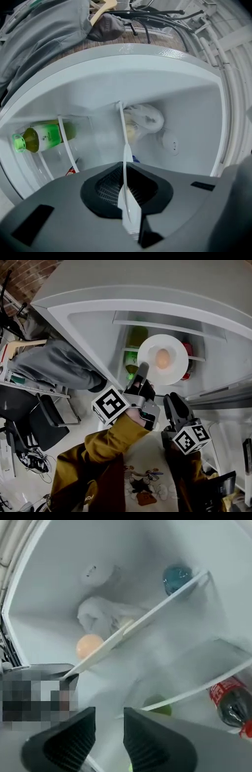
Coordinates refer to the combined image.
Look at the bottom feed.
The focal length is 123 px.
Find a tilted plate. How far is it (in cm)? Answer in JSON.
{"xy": [194, 676], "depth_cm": 45.7}
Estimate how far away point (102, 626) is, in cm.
44.8
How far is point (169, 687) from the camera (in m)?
0.529
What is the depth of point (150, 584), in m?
0.445
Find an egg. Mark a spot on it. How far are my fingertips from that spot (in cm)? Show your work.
Where the fingertips would meet: at (101, 708), depth: about 10.7 cm
Egg: at (90, 645), depth: about 19.0 cm
Ahead = object depth - fingertip depth = 19.0 - 10.7 = 8.3 cm
Right of the fingertips: about -2.1 cm
Down from the fingertips: about -6.2 cm
Distance = sqrt(ahead^2 + right^2 + down^2) = sqrt(8.3^2 + (-2.1)^2 + (-6.2)^2) = 10.6 cm
